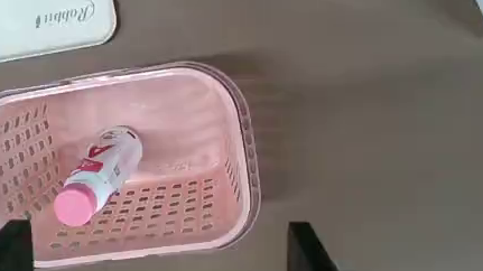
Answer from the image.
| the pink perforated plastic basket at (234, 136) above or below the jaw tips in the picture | Above |
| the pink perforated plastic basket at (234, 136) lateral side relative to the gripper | Right |
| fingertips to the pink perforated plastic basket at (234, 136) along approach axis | 27.0 centimetres |
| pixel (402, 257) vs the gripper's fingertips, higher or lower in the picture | Lower |
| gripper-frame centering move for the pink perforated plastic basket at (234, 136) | 5.2 centimetres to the right, 3.2 centimetres down |
